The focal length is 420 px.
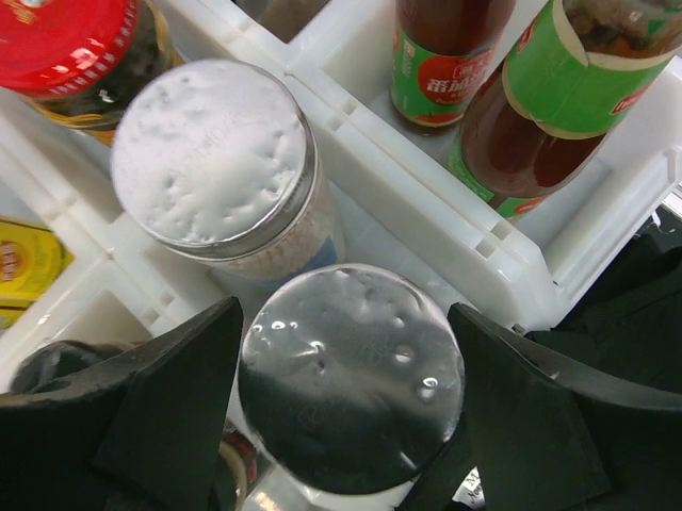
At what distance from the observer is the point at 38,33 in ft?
0.468

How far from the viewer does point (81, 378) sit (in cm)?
8.2

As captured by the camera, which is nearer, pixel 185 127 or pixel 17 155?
pixel 185 127

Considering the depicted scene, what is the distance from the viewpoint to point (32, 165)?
0.202 meters

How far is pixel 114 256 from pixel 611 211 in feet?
0.806

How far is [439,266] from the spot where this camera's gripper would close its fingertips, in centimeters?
10.5

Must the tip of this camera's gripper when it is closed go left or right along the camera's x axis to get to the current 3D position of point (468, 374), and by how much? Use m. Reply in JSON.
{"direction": "right", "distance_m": 0.039}

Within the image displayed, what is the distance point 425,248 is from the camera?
227mm

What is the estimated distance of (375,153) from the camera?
18.9cm

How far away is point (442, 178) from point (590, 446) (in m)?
0.138

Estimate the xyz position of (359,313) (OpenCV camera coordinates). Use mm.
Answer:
(4, 14, 106)

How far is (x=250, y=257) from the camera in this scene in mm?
124

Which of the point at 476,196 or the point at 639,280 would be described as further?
the point at 639,280

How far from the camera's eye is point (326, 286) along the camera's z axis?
108 millimetres

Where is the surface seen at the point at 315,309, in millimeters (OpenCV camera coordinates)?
(-8, 13, 107)

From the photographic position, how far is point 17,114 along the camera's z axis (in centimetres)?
22.5

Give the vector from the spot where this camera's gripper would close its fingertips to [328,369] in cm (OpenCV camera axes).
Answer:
(-0.2, 0.8, -4.6)

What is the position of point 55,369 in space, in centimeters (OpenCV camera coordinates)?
(-10.7, 4.1, 15.2)

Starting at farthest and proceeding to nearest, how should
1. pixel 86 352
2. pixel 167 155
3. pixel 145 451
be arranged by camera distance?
pixel 86 352, pixel 167 155, pixel 145 451

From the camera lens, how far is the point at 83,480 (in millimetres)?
66

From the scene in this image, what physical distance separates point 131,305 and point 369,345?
13.2 centimetres

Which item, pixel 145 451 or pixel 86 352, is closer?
pixel 145 451

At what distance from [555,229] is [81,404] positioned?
255 millimetres

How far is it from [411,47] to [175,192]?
0.458 ft

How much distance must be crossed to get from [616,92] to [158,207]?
127 millimetres

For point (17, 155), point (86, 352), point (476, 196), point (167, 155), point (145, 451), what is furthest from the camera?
point (17, 155)

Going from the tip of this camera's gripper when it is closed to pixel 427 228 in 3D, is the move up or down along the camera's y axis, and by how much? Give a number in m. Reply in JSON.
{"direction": "up", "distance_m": 0.034}
